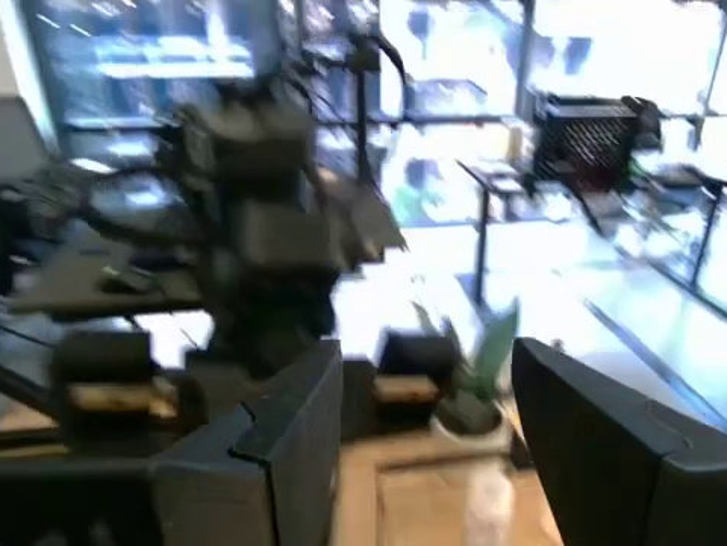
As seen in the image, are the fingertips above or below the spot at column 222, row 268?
Below.
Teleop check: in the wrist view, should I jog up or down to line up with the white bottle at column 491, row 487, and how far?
Down 221 millimeters.
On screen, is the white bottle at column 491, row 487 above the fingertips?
No.
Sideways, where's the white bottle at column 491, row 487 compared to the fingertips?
Right 66 millimeters.
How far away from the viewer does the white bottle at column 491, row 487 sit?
~364 millimeters.
